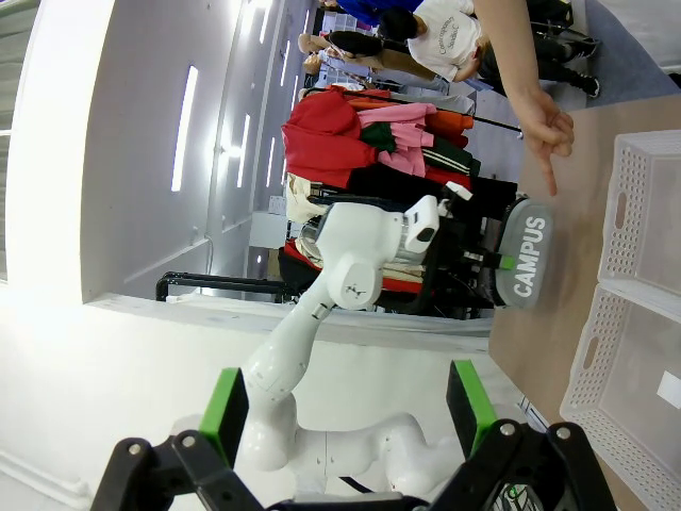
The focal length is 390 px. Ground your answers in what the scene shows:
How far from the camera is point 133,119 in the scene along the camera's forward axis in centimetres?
208.1

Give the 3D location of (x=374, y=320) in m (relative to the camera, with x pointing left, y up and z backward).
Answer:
(-0.189, -0.354, -2.298)

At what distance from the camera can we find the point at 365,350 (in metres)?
1.868

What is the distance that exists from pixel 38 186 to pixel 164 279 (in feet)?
3.049

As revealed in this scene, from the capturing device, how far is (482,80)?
195.9cm

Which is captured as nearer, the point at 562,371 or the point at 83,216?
the point at 562,371

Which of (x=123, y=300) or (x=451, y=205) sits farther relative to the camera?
(x=123, y=300)

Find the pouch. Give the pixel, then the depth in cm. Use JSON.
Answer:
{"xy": [529, 257], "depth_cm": 64.9}

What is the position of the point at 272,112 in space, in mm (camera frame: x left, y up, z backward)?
(1104, 2374, -5728)

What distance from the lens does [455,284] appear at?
2.795m

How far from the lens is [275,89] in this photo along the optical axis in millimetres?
5599

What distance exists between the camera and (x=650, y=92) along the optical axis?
1.171 metres

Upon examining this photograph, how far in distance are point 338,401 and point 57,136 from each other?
6.767 ft

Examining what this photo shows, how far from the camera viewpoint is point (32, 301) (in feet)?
5.632

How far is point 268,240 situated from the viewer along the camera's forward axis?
19.580 ft

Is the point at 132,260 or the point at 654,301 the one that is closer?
the point at 654,301

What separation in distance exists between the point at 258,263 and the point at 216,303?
149.30 inches

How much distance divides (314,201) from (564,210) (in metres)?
1.297
